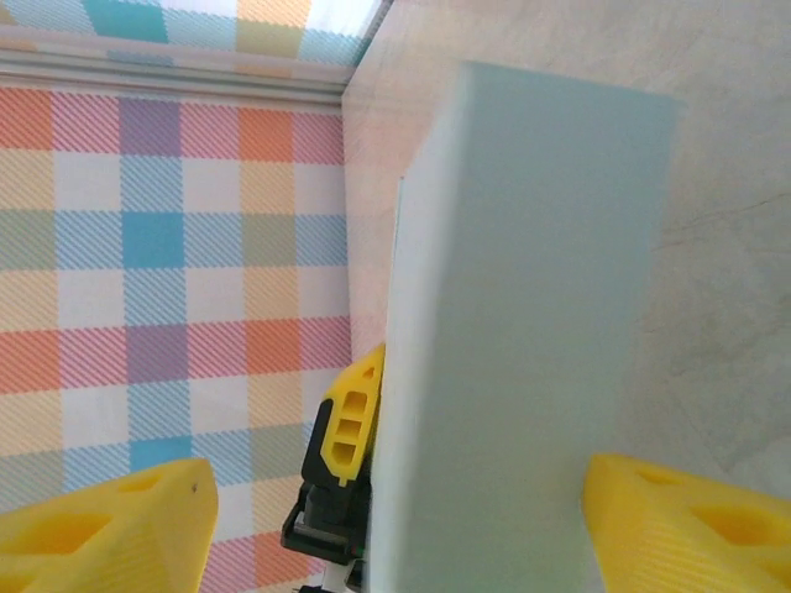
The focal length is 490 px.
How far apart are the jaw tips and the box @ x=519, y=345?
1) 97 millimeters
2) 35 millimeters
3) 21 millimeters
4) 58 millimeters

2)

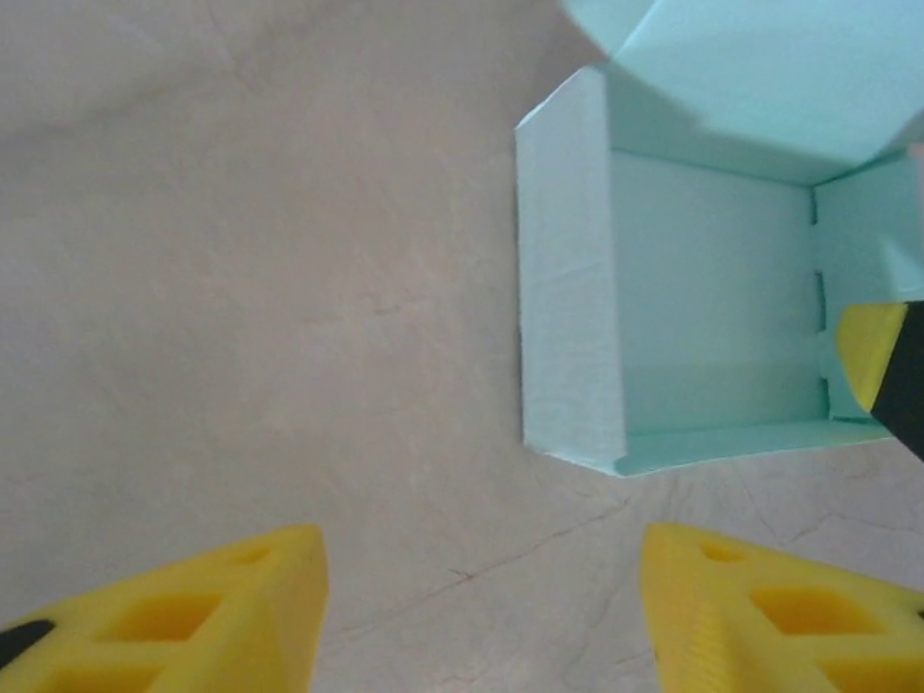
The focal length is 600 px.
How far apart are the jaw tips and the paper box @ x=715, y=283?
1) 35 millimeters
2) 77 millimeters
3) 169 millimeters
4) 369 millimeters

3)

